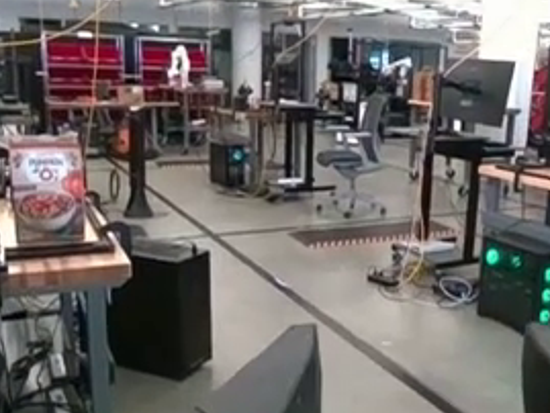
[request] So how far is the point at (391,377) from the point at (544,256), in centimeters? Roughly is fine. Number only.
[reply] 116
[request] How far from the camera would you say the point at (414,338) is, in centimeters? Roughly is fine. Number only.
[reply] 362
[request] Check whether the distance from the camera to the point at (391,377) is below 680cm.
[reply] yes
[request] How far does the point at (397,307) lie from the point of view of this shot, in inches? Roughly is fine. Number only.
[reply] 162
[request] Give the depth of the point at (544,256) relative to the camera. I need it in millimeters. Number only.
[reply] 3538
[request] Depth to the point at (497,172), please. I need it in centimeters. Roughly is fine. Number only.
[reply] 388
